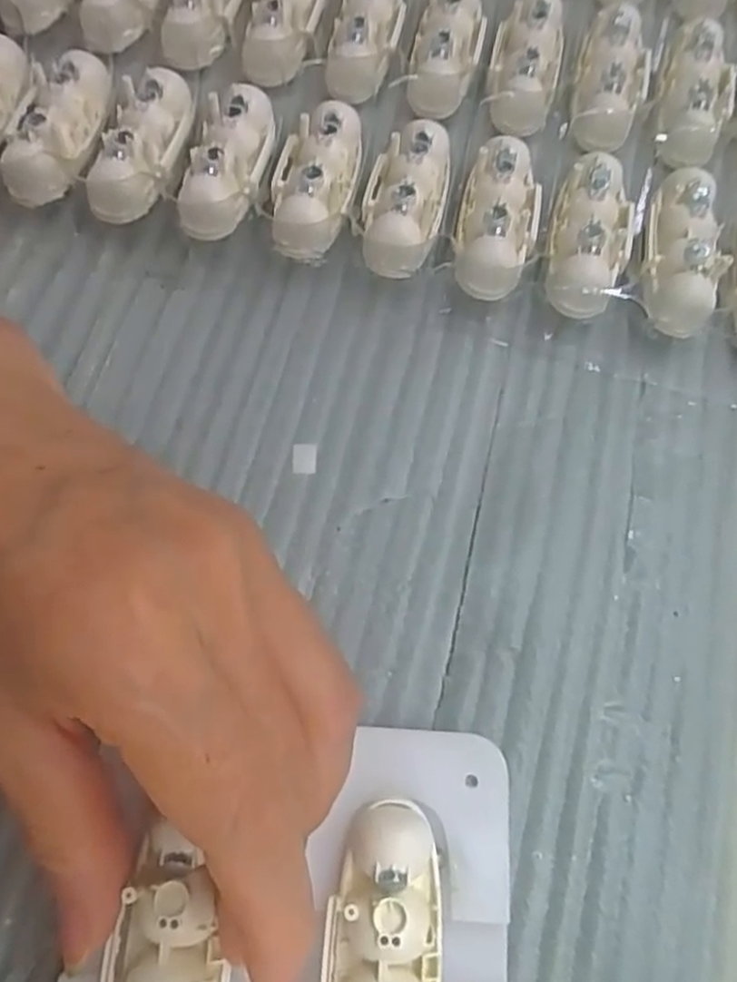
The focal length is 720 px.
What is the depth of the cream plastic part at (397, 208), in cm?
23.7
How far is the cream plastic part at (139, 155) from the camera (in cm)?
24.4
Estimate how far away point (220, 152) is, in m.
0.236
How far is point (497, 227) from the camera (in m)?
0.231
